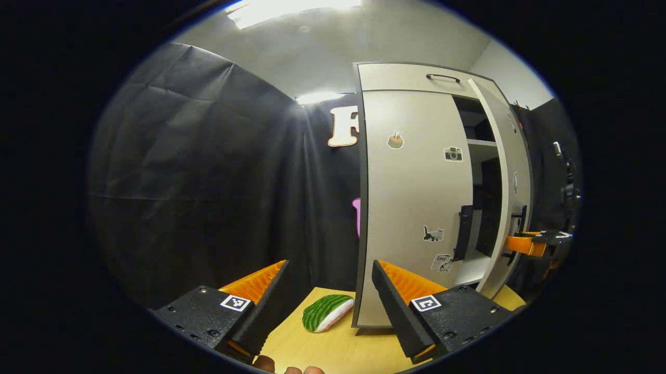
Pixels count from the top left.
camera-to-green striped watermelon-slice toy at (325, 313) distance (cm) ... 49.5
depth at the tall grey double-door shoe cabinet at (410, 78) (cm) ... 32.2
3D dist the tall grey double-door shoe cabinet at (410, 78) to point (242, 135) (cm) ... 61.4
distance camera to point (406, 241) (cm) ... 32.3
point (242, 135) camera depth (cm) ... 54.4
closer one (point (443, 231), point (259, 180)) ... point (443, 231)
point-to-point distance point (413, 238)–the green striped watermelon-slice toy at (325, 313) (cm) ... 52.6
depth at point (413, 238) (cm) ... 31.9
